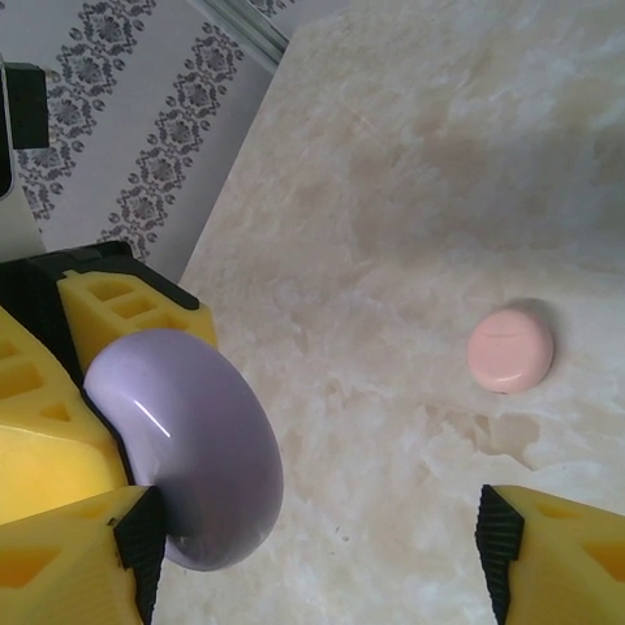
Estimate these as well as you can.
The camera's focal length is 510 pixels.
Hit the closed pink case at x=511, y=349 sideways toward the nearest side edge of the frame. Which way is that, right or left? right
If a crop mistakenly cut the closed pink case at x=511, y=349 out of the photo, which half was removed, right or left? right
